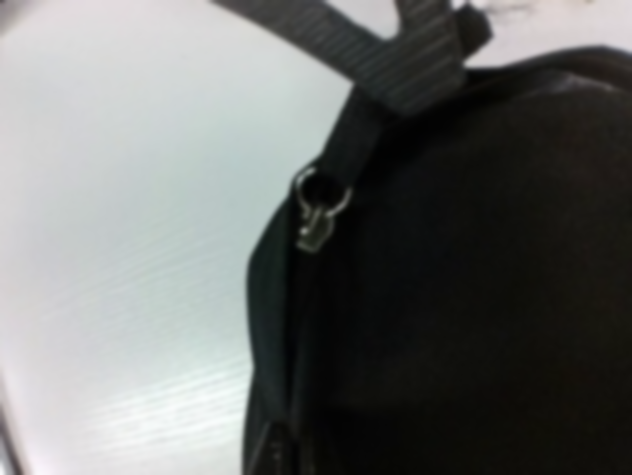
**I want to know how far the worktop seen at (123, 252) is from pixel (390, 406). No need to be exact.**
17 cm.

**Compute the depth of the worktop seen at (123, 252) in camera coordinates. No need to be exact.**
21 cm.

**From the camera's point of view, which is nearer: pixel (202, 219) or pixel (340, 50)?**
Pixel (340, 50).

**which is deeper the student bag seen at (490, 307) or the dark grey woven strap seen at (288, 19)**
The student bag.

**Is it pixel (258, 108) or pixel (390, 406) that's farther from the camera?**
Pixel (258, 108).

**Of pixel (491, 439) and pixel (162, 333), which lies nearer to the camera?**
Pixel (491, 439).

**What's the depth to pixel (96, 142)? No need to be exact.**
23 cm.

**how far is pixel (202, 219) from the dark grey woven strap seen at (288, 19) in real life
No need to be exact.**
17 cm.

